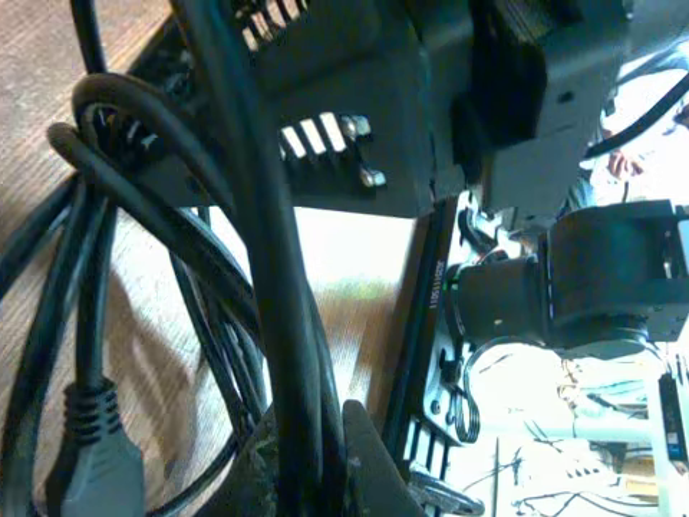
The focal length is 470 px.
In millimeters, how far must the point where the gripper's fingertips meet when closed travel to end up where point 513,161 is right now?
69

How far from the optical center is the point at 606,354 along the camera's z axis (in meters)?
0.29

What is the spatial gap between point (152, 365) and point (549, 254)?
24.6 cm

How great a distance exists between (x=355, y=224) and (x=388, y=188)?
205 mm

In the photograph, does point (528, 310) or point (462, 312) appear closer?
point (528, 310)

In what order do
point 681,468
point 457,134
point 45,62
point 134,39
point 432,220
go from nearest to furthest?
point 457,134 → point 45,62 → point 134,39 → point 432,220 → point 681,468

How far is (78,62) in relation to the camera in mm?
194

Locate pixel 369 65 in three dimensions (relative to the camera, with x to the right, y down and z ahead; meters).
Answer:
(0.004, -0.035, 0.084)

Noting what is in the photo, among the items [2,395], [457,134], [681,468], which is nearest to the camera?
[457,134]

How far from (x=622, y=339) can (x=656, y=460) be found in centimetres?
92.6

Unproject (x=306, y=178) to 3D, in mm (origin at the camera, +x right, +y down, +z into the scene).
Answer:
(-10, -22, 126)

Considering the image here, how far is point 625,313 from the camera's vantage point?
26.8 cm

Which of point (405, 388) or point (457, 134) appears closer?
point (457, 134)

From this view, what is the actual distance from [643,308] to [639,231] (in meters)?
0.04

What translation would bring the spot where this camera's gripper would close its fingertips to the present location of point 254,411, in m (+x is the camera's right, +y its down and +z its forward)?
(-0.035, 0.034, 0.111)

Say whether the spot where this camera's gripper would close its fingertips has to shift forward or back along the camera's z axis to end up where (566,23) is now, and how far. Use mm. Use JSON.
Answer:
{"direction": "back", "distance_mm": 17}

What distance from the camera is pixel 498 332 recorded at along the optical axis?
33.5 centimetres

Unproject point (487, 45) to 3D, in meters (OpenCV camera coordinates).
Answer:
(0.028, -0.041, 0.091)

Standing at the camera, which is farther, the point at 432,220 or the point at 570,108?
the point at 432,220

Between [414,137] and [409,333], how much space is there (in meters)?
0.26

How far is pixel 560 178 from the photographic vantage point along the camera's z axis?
0.359 ft

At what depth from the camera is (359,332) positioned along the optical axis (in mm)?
309

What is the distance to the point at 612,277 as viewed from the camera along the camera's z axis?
26.8cm

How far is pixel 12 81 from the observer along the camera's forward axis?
6.79 inches

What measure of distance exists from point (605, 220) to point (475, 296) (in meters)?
0.10

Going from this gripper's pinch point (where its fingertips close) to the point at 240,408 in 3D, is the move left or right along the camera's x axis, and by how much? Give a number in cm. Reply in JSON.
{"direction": "left", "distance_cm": 4.2}

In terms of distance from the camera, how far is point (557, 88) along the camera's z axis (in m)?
0.08
